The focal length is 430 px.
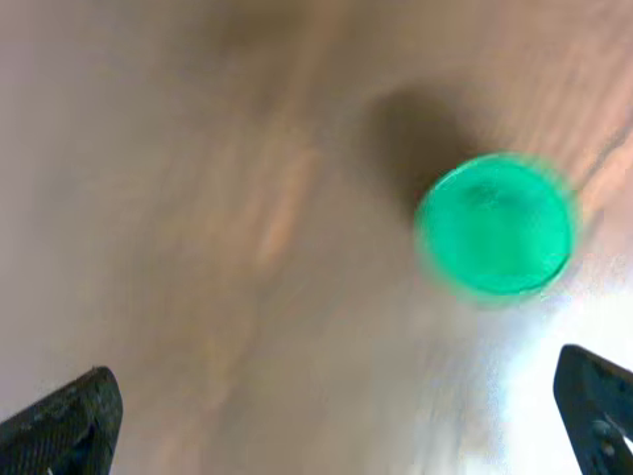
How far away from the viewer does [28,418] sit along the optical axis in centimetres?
7.0

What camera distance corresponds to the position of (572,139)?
25.5 cm

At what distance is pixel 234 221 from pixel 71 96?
17.8cm

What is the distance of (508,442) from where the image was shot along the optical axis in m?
0.276

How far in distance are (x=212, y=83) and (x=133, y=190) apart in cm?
10.6

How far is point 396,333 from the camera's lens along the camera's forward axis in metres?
0.294

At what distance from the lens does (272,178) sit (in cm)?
31.2

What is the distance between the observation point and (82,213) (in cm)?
35.9

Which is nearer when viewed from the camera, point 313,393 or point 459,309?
point 459,309

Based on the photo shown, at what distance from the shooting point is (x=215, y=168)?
1.065ft

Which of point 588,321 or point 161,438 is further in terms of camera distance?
point 161,438

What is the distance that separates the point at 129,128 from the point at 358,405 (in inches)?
10.85

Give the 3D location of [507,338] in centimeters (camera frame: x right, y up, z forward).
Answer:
(12.3, -6.5, 27.3)

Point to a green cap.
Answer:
(496,226)

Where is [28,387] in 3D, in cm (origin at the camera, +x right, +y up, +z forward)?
(-25.7, -13.4, 38.4)

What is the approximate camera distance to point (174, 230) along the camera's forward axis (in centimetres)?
33.7

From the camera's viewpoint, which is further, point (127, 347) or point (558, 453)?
point (127, 347)

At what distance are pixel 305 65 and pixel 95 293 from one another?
0.251 metres
